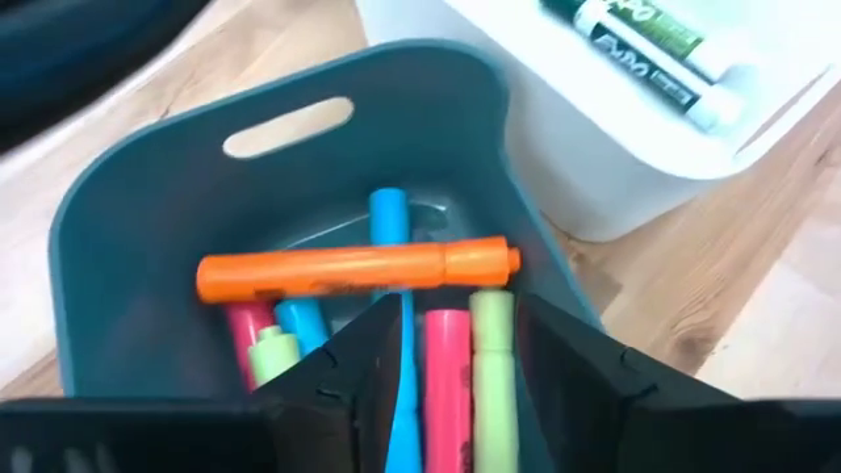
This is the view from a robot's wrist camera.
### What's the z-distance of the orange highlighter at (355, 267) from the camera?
roughly 15.5 cm

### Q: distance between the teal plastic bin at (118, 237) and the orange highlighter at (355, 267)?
roughly 7.4 cm

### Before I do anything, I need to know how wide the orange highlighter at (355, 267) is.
roughly 1.6 cm

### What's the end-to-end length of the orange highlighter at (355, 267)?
roughly 11.8 cm

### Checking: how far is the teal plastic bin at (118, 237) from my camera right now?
roughly 12.9 cm

